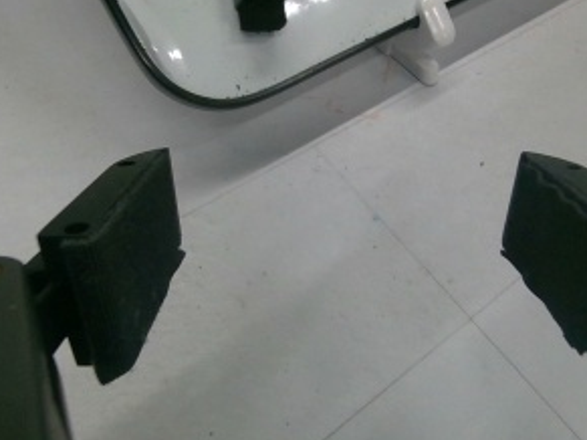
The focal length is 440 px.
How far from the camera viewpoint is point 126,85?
0.678 ft

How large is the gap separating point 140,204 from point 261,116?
0.119 meters

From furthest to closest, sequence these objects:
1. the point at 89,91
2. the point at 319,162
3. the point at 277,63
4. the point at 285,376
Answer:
the point at 89,91 > the point at 319,162 > the point at 277,63 > the point at 285,376

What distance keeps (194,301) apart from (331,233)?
5.5 centimetres

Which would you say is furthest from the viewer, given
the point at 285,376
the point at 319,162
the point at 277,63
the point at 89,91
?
the point at 89,91

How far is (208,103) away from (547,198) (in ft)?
0.369

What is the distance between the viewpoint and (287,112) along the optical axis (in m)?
0.198

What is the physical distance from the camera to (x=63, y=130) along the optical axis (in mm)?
193

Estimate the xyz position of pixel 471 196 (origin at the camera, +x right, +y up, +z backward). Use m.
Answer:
(0.072, 0.009, -0.174)

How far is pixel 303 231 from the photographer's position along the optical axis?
16.6 cm

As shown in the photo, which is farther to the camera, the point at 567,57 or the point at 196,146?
the point at 567,57

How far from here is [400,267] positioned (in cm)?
15.8

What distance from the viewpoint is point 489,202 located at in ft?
0.566

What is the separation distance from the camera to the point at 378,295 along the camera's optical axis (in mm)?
152

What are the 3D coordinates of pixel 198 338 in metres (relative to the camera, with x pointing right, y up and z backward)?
(-0.031, -0.038, -0.145)

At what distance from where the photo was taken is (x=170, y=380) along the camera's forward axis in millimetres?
138

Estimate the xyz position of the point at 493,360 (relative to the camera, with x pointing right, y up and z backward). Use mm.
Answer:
(66, -46, -141)

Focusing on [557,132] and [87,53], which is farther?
[87,53]

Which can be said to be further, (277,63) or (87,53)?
(87,53)

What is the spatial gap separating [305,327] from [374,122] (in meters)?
0.098

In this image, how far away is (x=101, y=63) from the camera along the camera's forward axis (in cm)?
21.4

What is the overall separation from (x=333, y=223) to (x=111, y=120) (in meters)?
0.109

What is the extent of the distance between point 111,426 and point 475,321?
0.392 feet
